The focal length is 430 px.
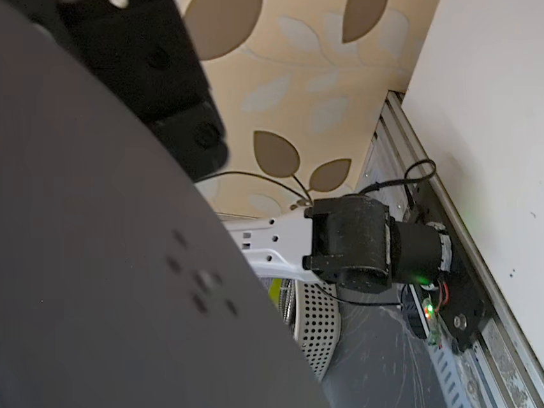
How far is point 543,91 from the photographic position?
1.060ft

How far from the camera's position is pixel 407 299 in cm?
47.6

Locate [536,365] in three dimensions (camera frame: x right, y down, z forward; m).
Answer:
(0.205, 0.117, 0.298)

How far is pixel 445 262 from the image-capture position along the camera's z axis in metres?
0.415

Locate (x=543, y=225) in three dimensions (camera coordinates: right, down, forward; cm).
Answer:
(21.8, 1.6, 30.9)

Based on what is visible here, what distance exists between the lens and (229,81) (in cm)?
67.8

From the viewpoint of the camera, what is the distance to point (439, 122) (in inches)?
19.68

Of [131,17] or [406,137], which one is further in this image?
[406,137]

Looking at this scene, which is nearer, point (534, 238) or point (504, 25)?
point (534, 238)

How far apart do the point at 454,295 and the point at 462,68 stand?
24.1cm

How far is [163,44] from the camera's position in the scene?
14.6cm

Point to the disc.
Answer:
[69,259]

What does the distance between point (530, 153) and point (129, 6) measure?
1.067ft

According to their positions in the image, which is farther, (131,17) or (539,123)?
(539,123)

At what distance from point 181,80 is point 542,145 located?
304 mm

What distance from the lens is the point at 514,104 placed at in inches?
14.12

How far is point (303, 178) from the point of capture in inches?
30.95

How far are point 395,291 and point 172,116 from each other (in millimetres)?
405
